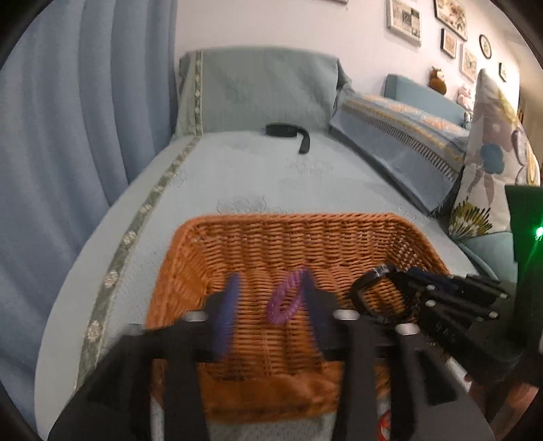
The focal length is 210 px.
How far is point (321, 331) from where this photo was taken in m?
0.069

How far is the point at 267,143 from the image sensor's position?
0.699m

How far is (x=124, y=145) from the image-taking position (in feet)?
1.679

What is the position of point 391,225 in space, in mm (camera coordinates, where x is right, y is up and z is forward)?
(157, -1, 240)

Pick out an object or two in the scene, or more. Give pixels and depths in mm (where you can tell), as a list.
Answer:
- blue curtain (68, 119)
- purple coil bracelet (285, 299)
- orange wicker basket (305, 231): 233 mm

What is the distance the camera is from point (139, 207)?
0.358 m

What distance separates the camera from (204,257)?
22.3cm

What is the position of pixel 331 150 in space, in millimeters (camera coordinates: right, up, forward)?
(208, 259, 678)

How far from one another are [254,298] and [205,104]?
0.923 m

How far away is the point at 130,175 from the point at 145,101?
266mm

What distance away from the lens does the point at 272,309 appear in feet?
0.602

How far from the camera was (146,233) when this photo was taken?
0.971 feet

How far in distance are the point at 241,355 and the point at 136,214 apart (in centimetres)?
32.1

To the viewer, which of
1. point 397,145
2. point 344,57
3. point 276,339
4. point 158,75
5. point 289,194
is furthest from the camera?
point 344,57

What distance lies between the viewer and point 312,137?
2.657ft

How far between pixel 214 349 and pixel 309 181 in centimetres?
42.8

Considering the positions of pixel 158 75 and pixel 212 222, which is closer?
pixel 212 222

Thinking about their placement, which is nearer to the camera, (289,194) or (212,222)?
(212,222)
